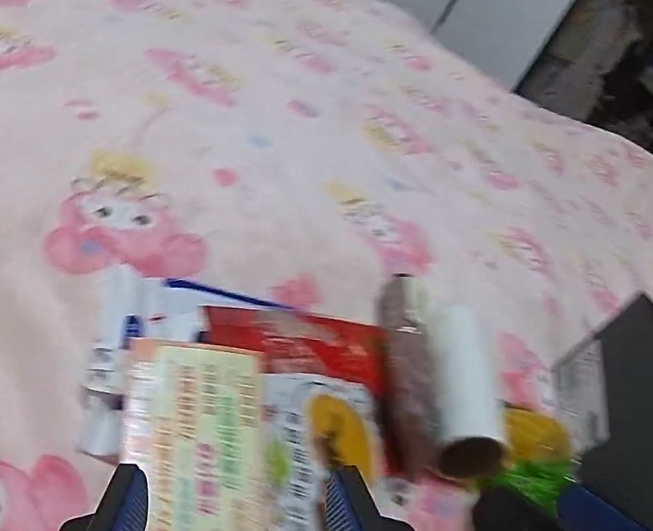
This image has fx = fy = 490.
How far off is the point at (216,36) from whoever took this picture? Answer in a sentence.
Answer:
The point at (216,36) has a depth from the camera of 50.2 cm.
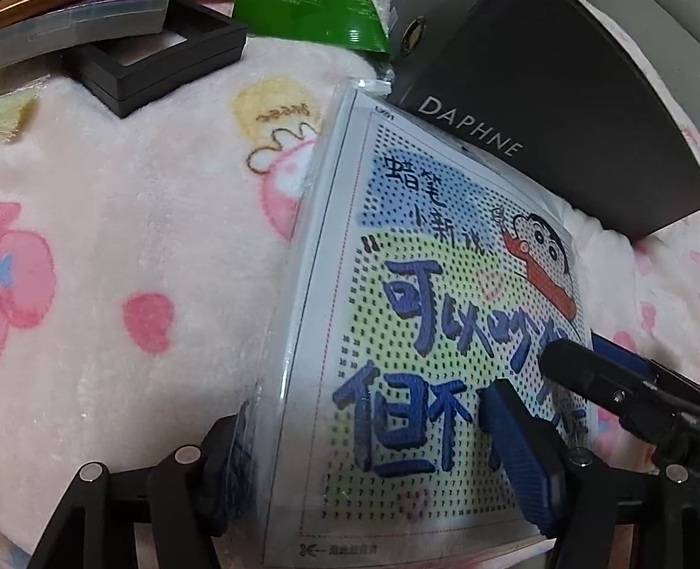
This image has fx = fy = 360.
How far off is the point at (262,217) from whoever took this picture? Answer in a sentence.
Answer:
The point at (262,217) has a depth from the camera of 11.9 cm.
